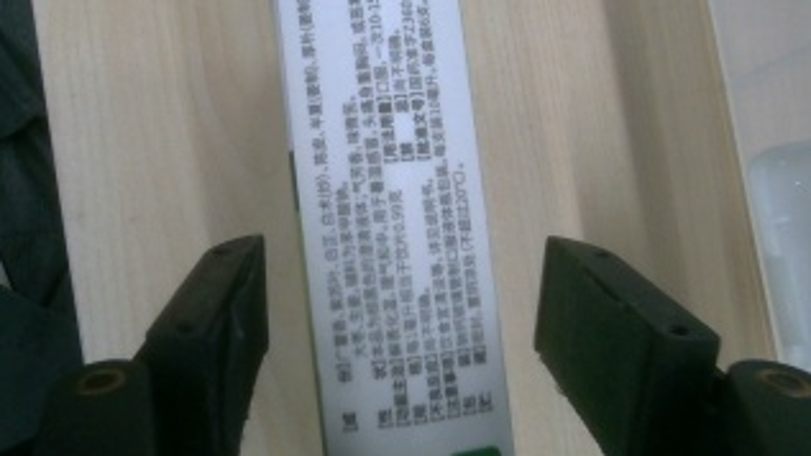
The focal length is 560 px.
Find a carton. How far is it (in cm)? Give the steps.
Position in the image: (392, 224)
Edge pixels: (306, 248), (486, 227)
Size in the image = sqrt((486 - 306)^2 + (248 - 227)^2) = 181 px
True size: about 2.6 cm
Depth = focal length * true size / size in the image = 560 * 2.6 / 181 = 8.0 cm
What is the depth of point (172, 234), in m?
0.171
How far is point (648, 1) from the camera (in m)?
0.181
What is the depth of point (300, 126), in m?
0.080
